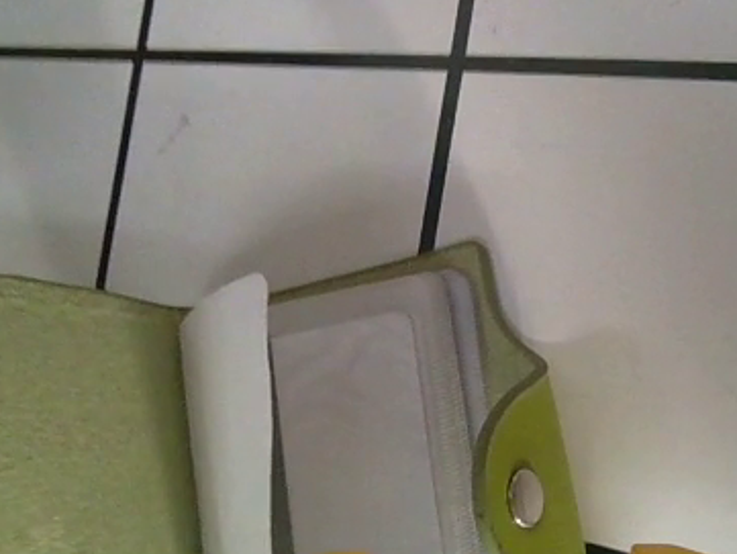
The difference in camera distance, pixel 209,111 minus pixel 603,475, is 0.063 m.
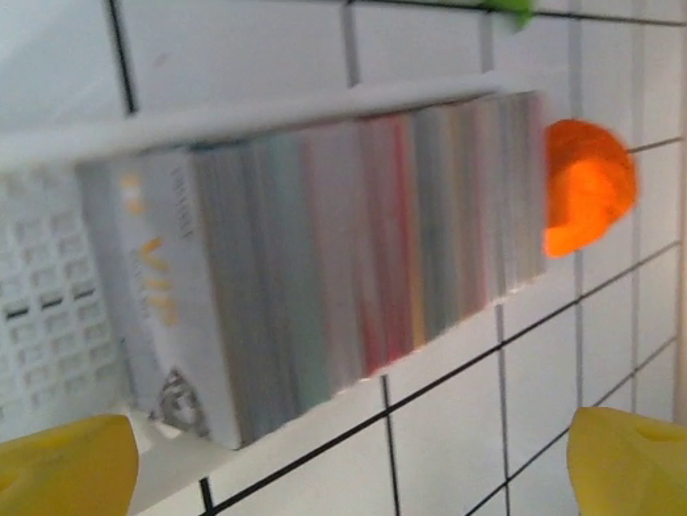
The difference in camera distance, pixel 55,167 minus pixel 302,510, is -0.081 m.
